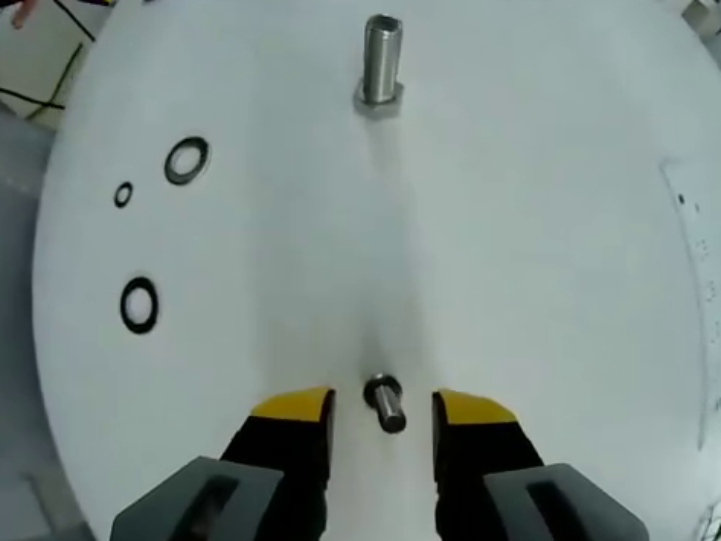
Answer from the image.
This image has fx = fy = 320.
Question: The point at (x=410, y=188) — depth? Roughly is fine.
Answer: 0.18 metres.

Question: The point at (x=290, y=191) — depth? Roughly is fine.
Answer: 0.18 metres.

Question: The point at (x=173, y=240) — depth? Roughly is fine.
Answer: 0.17 metres.

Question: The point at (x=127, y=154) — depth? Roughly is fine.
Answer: 0.18 metres.

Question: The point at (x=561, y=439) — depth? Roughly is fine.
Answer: 0.15 metres.

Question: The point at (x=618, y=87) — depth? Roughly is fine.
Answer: 0.20 metres.

